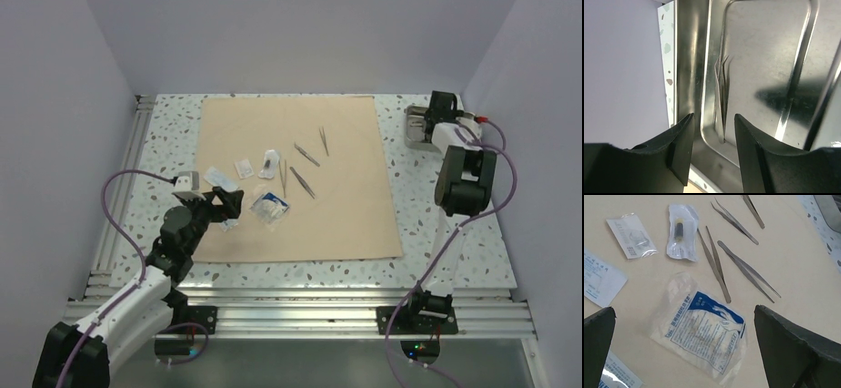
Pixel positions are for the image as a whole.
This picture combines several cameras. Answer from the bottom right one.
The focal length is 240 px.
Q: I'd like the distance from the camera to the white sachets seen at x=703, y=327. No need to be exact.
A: approx. 30 centimetres
